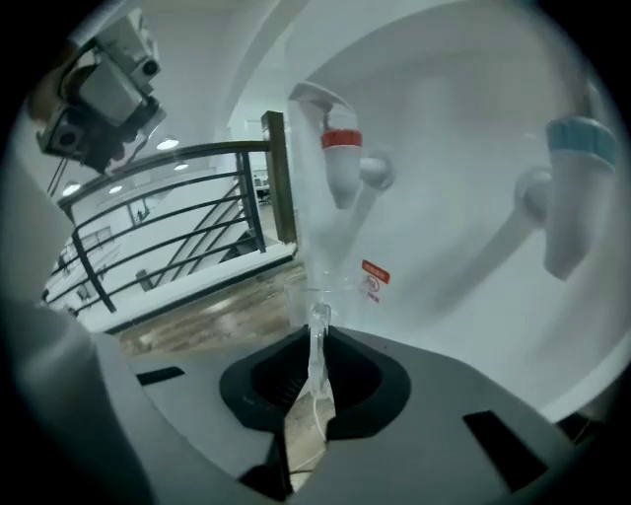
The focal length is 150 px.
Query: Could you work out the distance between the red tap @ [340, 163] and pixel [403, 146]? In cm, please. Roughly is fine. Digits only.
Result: 5
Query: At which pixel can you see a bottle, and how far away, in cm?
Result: not in the image
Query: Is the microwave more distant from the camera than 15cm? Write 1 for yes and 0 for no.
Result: not in view
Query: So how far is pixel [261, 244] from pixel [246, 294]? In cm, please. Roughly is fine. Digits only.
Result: 48
